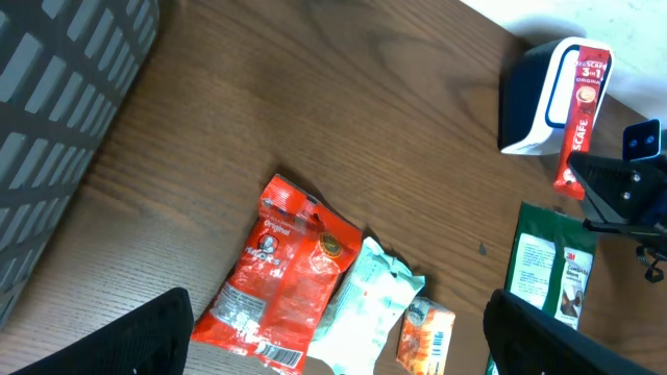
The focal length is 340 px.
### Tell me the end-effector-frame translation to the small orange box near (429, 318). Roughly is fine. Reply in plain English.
The move is 94 mm right, 191 mm down and 173 mm forward.

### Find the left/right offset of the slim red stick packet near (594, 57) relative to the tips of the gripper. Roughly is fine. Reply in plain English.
271 mm right, approximately.

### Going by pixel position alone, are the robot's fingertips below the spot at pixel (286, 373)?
No.

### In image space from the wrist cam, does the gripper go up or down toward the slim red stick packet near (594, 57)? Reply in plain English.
Head up to aim at the slim red stick packet near (594, 57).

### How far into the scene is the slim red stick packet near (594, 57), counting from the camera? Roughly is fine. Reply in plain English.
The depth is 350 mm.

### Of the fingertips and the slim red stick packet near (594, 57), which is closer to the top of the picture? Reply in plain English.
The slim red stick packet near (594, 57) is closer to the top edge than the fingertips.

